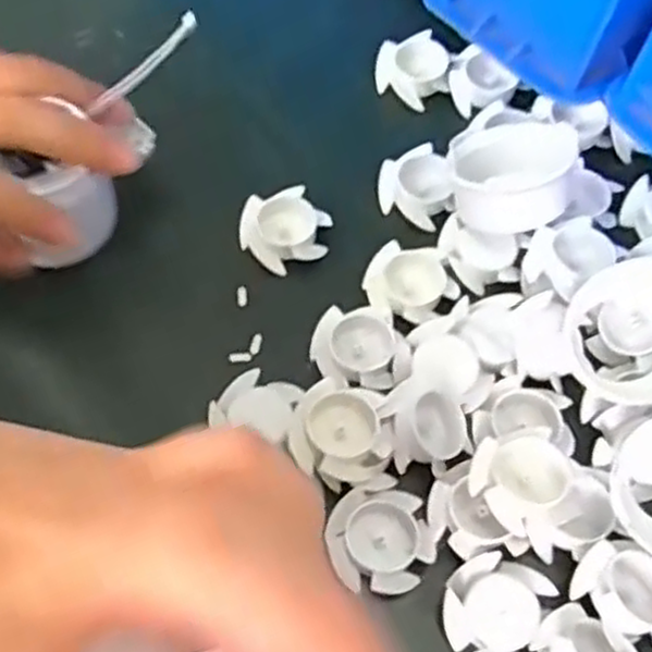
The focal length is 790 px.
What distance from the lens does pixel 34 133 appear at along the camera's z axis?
1.062 feet

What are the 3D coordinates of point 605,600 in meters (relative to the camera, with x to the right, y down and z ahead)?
(0.098, 0.098, 0.283)

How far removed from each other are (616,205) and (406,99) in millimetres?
117

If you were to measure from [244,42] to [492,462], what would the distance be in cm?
29.9

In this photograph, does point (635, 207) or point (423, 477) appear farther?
point (635, 207)

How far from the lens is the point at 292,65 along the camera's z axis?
18.34 inches

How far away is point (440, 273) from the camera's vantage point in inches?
14.43

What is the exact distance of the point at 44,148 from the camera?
1.073 ft

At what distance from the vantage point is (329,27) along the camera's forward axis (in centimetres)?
47.4

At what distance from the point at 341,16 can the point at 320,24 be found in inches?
0.48

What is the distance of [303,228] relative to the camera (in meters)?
0.379

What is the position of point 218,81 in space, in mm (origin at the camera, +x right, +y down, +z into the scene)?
(-64, -138, 466)

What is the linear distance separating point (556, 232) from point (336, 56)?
17.4cm

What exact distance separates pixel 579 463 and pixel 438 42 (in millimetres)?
236

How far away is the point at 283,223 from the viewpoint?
1.240 feet

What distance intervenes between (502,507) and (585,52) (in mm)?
223

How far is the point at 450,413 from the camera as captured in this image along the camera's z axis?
32.2 cm

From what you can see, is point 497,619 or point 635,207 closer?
point 497,619

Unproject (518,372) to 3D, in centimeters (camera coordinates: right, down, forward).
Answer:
(7.9, 2.1, 34.1)

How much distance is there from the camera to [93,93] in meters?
0.350
